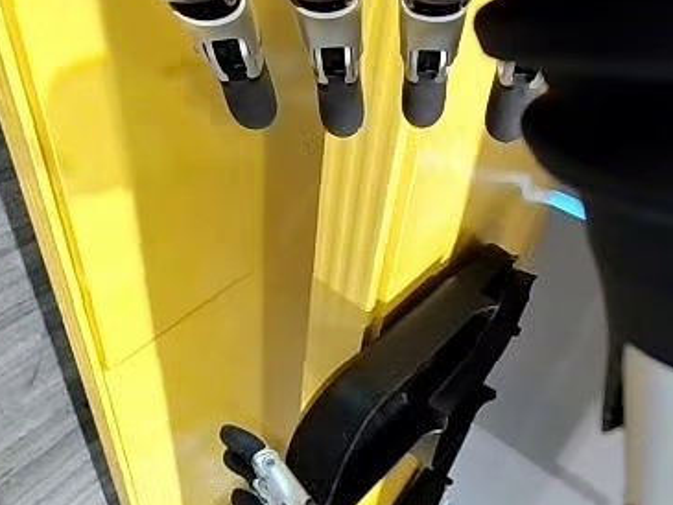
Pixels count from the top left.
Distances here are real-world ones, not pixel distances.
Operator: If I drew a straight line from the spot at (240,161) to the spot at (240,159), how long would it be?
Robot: 0.3 cm
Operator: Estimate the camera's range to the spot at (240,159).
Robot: 73.7 cm
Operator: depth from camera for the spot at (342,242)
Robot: 31.6 cm
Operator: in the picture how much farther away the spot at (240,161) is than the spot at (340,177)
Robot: 44.4 cm
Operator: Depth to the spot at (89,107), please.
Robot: 53.5 cm
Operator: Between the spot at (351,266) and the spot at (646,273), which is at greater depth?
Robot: the spot at (351,266)
